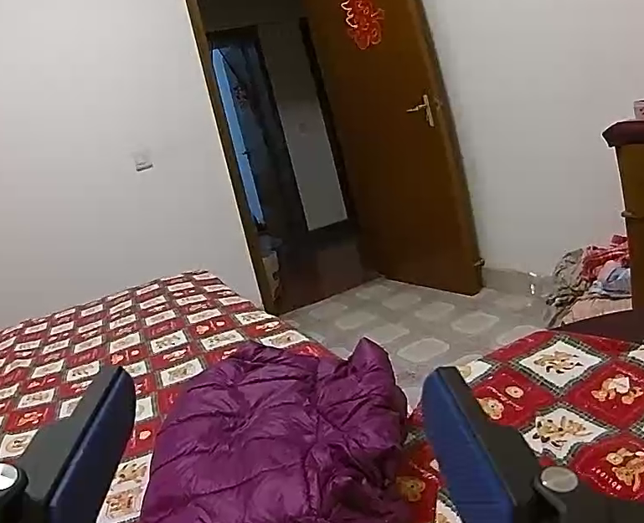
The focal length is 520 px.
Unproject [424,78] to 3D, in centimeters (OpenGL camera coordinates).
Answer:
(49.3, 85.6, -229.1)

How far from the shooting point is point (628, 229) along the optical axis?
109.1cm

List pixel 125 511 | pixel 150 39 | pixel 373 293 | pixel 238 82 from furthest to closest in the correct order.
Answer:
pixel 238 82, pixel 373 293, pixel 150 39, pixel 125 511

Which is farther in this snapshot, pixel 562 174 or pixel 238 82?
pixel 238 82

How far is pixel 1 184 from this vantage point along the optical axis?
7.013ft

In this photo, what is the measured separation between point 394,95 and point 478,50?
59.8cm

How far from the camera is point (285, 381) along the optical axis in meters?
0.549

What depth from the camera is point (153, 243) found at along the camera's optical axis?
251.4 cm

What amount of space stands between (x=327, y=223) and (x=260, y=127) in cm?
105.9

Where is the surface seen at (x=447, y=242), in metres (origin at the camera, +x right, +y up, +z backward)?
(0.639, 0.094, -2.565)

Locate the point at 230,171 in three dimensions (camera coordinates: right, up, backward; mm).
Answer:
(-480, 473, -2667)

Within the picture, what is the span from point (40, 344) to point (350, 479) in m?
1.161

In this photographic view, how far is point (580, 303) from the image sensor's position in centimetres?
159.2

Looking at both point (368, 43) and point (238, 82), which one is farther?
point (238, 82)

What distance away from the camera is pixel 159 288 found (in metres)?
1.517

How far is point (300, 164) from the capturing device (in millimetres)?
4468

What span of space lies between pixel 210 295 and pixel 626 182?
1090 millimetres

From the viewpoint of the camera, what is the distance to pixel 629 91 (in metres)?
1.430

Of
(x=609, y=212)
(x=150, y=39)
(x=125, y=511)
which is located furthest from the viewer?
(x=150, y=39)

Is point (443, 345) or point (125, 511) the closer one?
point (125, 511)

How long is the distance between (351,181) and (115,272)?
1.540 meters

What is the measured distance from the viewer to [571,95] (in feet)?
5.475

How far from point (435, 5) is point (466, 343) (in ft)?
4.990
